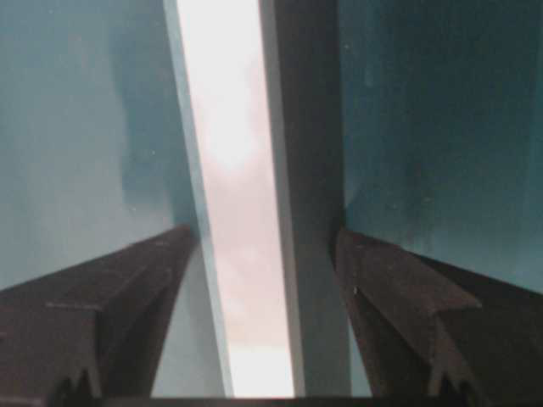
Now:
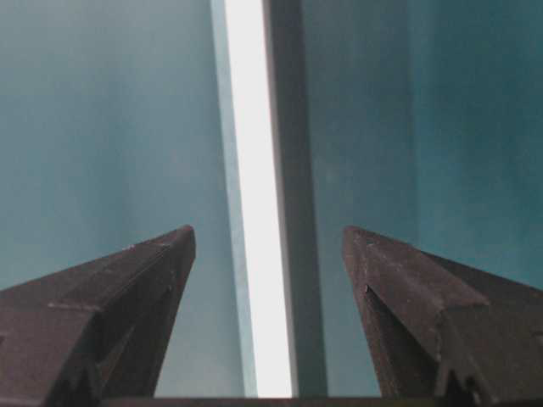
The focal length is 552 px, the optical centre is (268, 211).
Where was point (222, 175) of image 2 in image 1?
[177, 115]
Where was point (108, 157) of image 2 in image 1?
out of view
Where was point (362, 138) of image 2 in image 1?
[457, 48]
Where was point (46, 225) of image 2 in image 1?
out of view
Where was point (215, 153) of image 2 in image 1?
[159, 74]
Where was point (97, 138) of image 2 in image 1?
out of view
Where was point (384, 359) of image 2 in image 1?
on the gripper
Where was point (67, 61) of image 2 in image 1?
out of view
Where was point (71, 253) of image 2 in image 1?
out of view
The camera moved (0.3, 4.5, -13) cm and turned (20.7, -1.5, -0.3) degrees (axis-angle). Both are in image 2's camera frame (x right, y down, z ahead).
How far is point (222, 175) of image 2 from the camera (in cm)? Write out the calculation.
Match in image 1: (177, 115)
Lens distortion: small
With the camera's turn undone = (177, 115) rotated by (-20.7, 1.5, 0.3) degrees = (192, 316)
Disparity in y = 316 - 175 = 141 px
Pixels from centre = 316 - 211 = 105 px
Depth = (focal length * move down - pixels from centre * move ahead) / disparity = (552 * 4.5 - 105 * (-13)) / 141 = (2484 - (-1365)) / 141 = 3849 / 141 = 27.3 cm
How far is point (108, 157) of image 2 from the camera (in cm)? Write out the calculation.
Match in image 1: out of view, so can't triangulate
Depth by eye ≈ 27.3 cm
